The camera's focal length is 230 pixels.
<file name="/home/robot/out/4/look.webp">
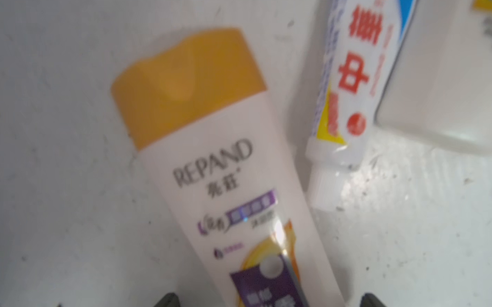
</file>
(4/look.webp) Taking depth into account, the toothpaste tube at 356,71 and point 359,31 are 11 millimeters apart.
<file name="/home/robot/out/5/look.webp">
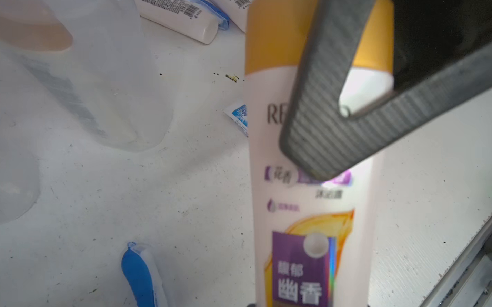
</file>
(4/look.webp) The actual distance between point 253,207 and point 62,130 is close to 72 millimeters.
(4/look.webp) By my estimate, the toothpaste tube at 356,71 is 71 millimeters from the camera.
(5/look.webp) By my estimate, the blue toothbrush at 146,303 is 191 millimeters from the camera.
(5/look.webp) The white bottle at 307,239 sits 63 millimeters from the camera.
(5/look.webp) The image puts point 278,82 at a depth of 59 millimeters.
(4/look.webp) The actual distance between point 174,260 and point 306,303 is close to 53 millimeters.
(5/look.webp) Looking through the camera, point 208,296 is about 201 millimeters away.
